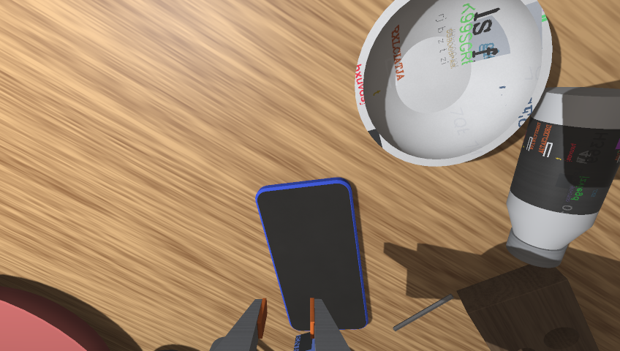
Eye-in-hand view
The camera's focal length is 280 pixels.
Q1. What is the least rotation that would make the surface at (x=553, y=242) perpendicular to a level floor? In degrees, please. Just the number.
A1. 66

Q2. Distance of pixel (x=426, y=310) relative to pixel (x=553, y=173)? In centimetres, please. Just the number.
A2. 15.4

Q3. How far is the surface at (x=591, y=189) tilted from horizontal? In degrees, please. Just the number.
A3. 3

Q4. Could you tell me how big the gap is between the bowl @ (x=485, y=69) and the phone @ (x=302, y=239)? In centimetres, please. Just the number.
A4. 4.3

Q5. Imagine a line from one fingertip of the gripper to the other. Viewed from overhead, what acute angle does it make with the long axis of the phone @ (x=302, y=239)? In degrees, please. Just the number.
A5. 80

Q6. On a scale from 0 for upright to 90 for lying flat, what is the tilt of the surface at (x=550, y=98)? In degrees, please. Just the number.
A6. 12

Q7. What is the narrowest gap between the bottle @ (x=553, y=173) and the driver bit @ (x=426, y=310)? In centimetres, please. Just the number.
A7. 6.7

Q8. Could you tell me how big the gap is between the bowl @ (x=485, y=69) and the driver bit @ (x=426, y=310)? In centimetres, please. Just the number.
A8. 13.5

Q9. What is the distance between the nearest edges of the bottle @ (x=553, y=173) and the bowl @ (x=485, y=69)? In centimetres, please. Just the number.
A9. 0.8

